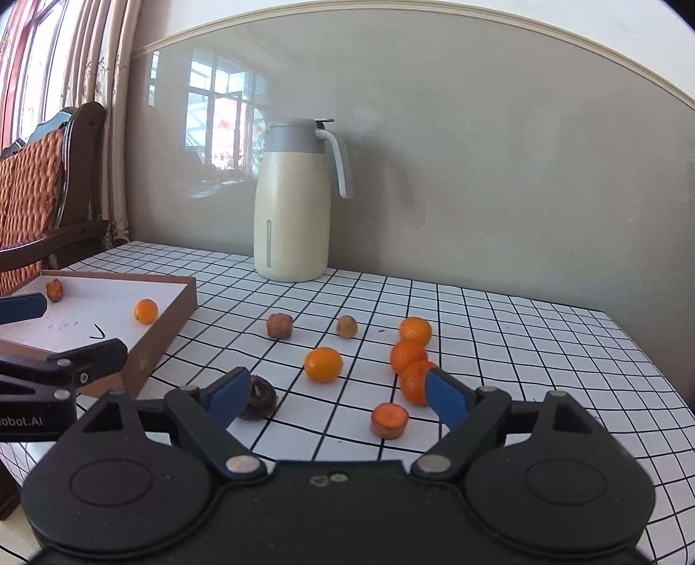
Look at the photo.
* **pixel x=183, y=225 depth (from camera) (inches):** 28
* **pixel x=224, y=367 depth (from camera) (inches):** 12
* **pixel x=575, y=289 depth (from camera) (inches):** 21
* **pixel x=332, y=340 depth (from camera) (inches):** 15
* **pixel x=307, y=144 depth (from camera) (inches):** 18
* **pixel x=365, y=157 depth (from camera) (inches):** 22
